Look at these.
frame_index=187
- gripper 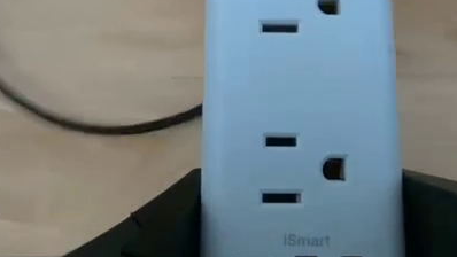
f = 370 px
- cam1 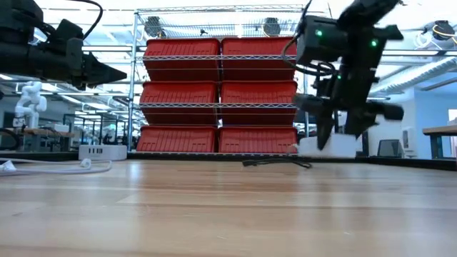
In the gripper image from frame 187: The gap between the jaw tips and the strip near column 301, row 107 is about 3 cm.
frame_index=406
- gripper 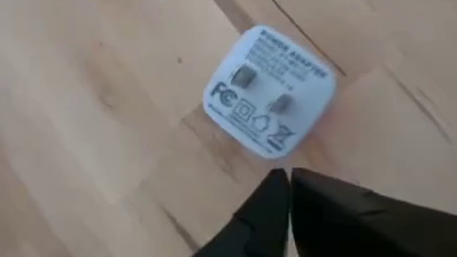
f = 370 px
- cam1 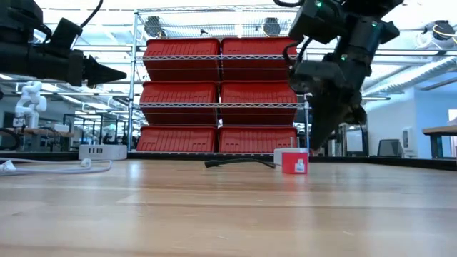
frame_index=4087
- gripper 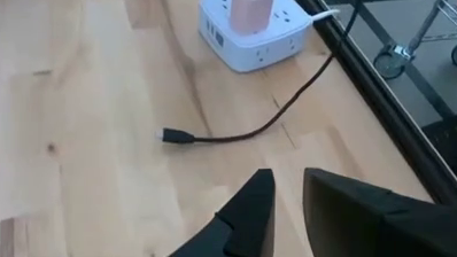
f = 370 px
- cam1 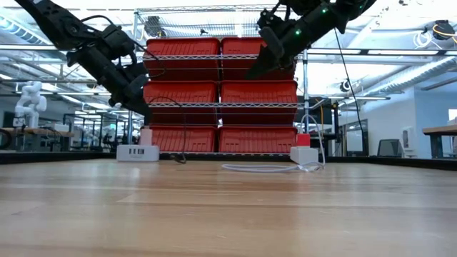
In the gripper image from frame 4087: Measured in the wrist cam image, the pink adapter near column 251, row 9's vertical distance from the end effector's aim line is 3 cm up.
